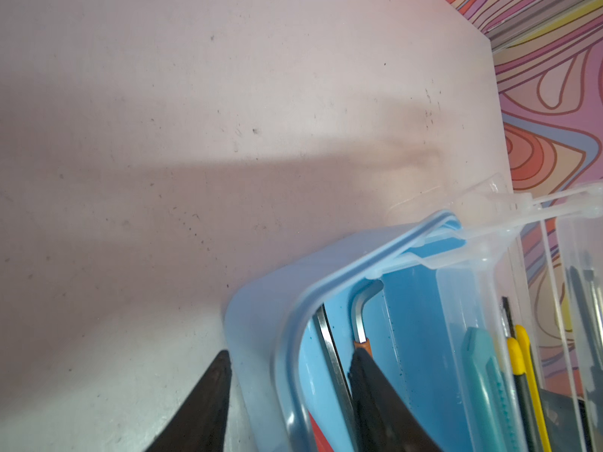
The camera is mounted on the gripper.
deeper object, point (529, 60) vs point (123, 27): point (529, 60)
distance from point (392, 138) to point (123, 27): 227 millimeters
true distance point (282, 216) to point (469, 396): 143 millimeters
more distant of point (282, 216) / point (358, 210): point (358, 210)
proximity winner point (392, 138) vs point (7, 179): point (7, 179)
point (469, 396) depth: 146 millimeters
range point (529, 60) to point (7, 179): 774 millimeters
